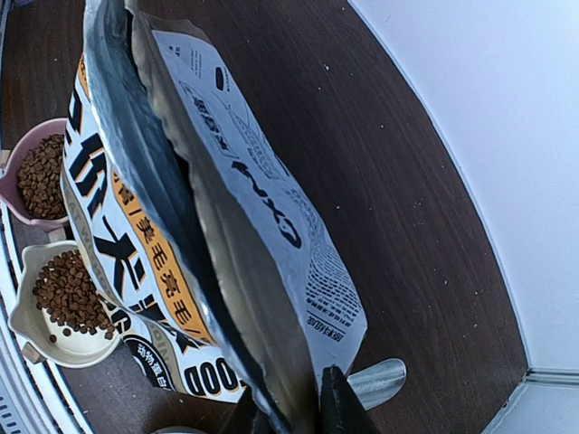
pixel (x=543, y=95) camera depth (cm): 35.6
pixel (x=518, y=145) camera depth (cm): 42.8
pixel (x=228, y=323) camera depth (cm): 6.6
